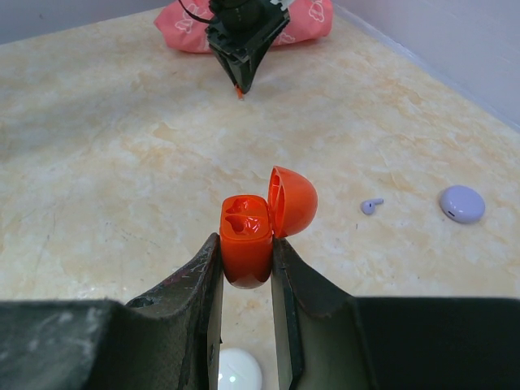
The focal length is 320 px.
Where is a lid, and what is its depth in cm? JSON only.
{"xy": [293, 197], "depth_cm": 11.7}
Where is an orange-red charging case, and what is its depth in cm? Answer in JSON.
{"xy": [252, 219], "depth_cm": 12.6}
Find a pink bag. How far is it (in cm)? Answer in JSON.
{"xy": [311, 15], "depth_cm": 53.6}
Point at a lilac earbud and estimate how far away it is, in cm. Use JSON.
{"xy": [369, 205], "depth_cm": 38.0}
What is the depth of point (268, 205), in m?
0.133
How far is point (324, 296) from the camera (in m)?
0.078
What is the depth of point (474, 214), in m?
0.370
